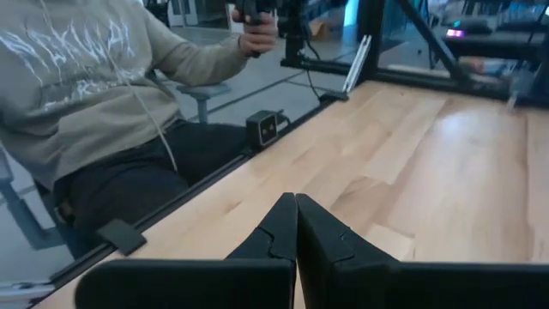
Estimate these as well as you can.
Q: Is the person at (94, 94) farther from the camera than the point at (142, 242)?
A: yes
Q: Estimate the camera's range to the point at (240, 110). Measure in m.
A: 2.851m or so.
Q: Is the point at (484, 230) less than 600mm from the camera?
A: yes
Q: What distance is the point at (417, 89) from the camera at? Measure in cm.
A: About 67.0cm.
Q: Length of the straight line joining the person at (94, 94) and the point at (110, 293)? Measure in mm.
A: Around 787mm, point to point.
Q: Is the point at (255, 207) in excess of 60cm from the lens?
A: no
